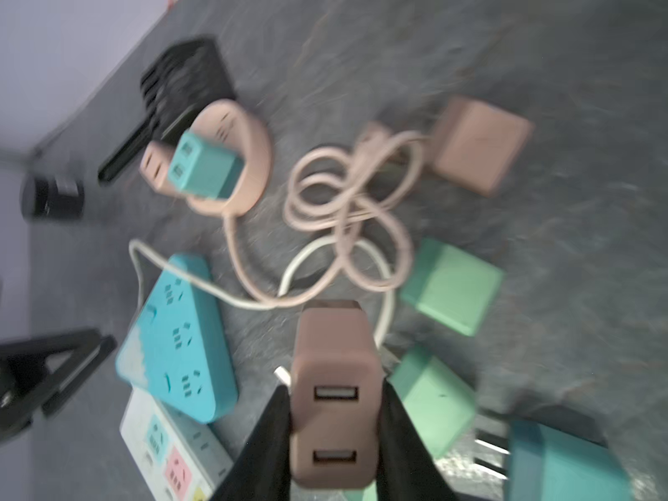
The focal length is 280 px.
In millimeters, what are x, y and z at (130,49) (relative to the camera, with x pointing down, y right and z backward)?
(-288, -312, -417)

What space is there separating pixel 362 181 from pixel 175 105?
23.3 centimetres

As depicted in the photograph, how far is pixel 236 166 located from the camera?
0.777 ft

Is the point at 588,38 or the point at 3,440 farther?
the point at 3,440

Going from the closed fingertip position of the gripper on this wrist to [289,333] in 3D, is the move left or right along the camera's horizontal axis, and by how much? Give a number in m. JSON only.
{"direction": "left", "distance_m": 0.037}

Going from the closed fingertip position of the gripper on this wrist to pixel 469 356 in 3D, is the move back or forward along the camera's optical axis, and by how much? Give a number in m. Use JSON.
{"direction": "forward", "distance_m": 0.089}

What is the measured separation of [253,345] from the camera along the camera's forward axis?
0.268 metres

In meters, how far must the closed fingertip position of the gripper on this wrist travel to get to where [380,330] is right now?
0.112

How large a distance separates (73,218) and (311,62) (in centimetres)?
47.8

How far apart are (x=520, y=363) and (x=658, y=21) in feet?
0.616

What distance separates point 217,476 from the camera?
0.254 meters

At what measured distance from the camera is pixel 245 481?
0.063 meters

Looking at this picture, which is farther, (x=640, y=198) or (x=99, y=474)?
(x=99, y=474)

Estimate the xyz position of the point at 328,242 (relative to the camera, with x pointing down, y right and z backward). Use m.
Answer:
(-0.006, -0.005, -0.223)

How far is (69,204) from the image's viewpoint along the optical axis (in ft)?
1.458

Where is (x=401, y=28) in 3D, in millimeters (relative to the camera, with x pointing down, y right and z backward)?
(-160, 52, -216)

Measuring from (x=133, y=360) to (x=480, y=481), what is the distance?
1.055 feet

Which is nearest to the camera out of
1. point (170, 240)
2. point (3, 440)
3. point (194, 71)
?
point (3, 440)

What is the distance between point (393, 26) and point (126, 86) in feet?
1.329

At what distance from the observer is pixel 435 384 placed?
0.554ft

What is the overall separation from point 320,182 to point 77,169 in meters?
0.496

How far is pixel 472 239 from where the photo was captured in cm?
18.7

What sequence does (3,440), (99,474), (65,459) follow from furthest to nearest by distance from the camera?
(65,459) → (99,474) → (3,440)

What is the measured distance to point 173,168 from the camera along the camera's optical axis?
0.719 feet

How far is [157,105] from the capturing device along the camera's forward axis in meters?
0.302

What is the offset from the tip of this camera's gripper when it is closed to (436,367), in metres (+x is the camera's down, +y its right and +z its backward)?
(0.017, 0.064, -0.079)

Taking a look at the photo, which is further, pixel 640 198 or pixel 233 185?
pixel 233 185
